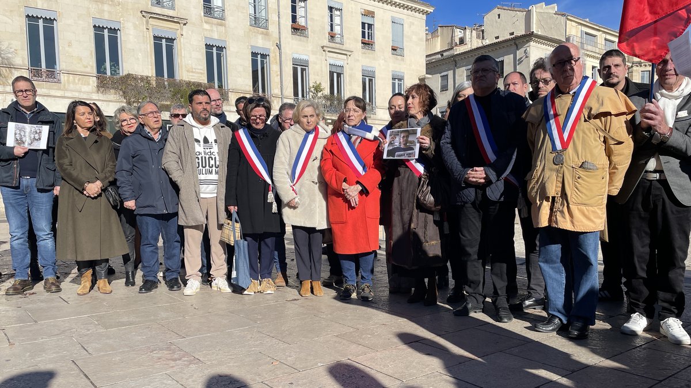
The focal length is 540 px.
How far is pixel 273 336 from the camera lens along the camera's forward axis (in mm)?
4293

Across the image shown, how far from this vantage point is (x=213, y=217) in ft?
20.1

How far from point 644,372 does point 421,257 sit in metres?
2.20

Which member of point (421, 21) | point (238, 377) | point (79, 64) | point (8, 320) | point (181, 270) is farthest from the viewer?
point (421, 21)

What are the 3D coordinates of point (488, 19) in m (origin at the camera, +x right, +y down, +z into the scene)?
(11.55, -14.04, 43.78)

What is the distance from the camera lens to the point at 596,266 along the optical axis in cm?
414

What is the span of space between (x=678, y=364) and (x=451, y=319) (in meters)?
1.75

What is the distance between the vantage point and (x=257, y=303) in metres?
5.49

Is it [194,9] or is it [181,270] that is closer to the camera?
[181,270]

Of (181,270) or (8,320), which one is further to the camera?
(181,270)

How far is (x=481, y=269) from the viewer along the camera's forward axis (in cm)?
492

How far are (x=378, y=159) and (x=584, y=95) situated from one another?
215cm

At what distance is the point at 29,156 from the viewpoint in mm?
5996

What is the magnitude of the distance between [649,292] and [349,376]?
8.72 ft

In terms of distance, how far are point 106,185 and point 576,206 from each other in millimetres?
4817

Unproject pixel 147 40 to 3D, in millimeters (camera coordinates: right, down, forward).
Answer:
(-8268, -6384, 22609)

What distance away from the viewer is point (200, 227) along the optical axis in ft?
20.1

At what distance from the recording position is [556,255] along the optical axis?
4.34 metres

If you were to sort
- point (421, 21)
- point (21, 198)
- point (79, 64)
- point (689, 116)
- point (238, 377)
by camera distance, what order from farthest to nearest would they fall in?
point (421, 21) > point (79, 64) > point (21, 198) > point (689, 116) > point (238, 377)

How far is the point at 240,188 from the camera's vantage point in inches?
232

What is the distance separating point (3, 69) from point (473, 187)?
20282 mm

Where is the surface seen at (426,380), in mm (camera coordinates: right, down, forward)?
(494, 1136, 3312)
